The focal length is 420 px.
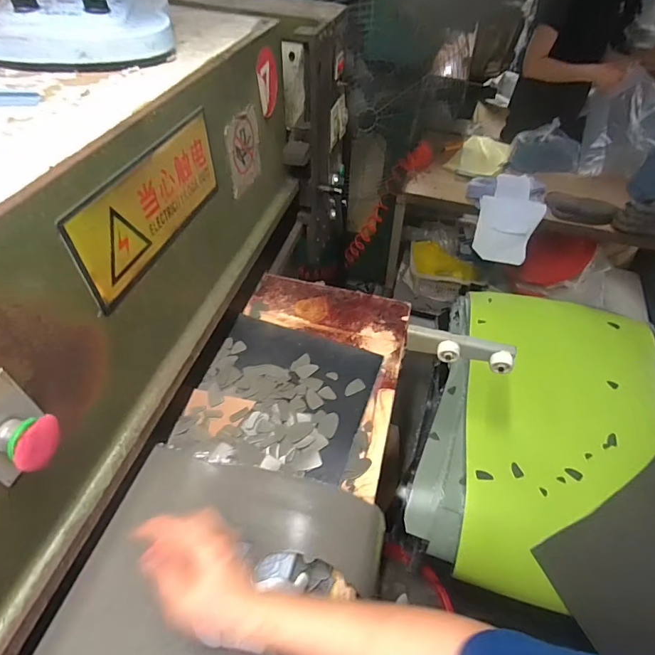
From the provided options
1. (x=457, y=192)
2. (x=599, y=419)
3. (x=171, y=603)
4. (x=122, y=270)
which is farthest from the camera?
(x=457, y=192)

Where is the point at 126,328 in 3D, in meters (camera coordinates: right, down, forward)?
(-0.224, 0.002, 0.484)

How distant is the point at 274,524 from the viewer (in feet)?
1.587

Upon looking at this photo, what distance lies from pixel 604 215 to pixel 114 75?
1.419 metres

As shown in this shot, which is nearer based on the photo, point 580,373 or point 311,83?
point 311,83

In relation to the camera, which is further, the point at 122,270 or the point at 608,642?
the point at 608,642

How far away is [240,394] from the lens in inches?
25.46

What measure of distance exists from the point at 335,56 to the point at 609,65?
1081 mm

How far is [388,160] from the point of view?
1.588 m

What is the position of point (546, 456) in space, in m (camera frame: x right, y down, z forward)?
(0.501, 0.296, 0.908)

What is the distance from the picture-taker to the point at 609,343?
1.130 meters

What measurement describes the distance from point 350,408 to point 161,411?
0.267 metres

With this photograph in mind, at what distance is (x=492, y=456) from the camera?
90.6 cm

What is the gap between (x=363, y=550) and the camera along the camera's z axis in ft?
1.649

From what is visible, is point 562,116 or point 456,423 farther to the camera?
point 562,116

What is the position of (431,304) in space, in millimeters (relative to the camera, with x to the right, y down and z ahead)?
(471, -102, 1852)

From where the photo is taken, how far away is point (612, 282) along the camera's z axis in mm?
1715

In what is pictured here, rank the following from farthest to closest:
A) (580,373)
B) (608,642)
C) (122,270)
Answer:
1. (580,373)
2. (608,642)
3. (122,270)

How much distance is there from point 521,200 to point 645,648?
3.967ft

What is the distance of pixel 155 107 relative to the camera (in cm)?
46.4

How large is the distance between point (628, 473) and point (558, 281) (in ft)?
3.259

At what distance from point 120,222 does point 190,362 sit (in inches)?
8.76

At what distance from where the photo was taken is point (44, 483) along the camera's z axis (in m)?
0.401
